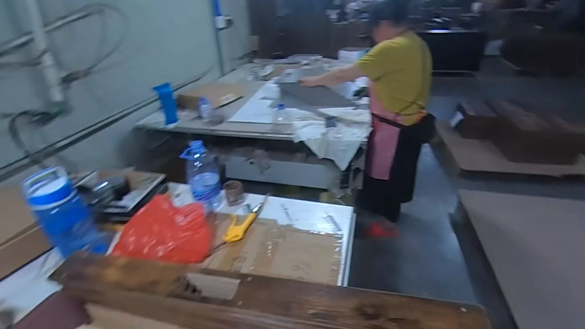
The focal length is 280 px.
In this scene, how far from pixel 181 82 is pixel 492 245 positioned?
2.566m

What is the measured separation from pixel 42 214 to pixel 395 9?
1673 millimetres

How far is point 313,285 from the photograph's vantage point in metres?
0.578

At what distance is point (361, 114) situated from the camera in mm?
1603

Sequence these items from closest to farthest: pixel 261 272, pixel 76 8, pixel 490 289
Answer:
pixel 261 272, pixel 76 8, pixel 490 289

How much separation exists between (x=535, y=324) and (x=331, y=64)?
2397 millimetres

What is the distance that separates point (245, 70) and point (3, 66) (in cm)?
177.4

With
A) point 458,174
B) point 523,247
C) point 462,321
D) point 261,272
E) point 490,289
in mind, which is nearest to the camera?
point 462,321

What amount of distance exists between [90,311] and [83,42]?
1.188 m

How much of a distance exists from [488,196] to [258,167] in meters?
1.760

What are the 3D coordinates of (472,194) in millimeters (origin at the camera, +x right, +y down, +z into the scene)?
(1400, 236, 2208)

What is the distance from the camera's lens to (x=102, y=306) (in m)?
0.720

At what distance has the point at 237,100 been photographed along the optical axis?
1947mm

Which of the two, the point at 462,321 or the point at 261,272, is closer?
the point at 462,321

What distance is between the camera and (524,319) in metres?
1.800

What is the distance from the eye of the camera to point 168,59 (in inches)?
73.50

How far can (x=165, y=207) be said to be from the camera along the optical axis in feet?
2.713

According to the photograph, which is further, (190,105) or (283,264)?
(190,105)

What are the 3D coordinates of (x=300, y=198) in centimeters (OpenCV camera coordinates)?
(6.6, 27.5, 232.7)

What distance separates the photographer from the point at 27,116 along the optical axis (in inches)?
42.96

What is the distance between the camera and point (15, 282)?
0.781m

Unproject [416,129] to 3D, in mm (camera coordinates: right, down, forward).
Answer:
(720, -204, 1640)

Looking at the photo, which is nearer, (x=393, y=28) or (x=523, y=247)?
(x=393, y=28)
